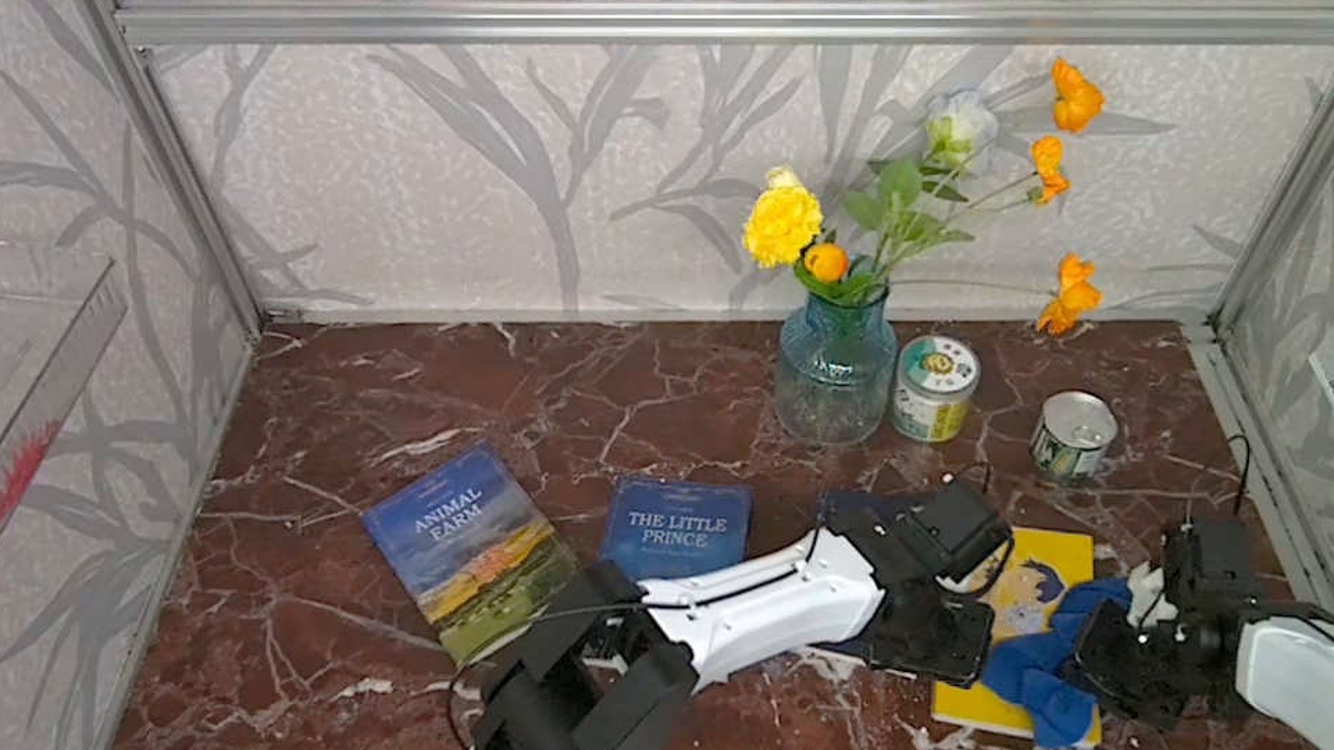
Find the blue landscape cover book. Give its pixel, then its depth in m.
(466, 546), 1.019 m
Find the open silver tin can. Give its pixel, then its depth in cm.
(1079, 429), 105.8 cm
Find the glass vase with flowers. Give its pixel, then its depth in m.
(838, 360), 1.034 m
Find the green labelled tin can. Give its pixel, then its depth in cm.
(937, 374), 106.6 cm
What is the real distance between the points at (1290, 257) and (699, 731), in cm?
84.9
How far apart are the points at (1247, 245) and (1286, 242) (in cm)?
4.7
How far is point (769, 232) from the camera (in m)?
0.899
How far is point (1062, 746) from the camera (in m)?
0.894
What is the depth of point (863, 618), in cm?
68.2
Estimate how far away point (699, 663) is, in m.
0.568
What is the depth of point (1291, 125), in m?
1.077
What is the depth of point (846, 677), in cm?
94.4
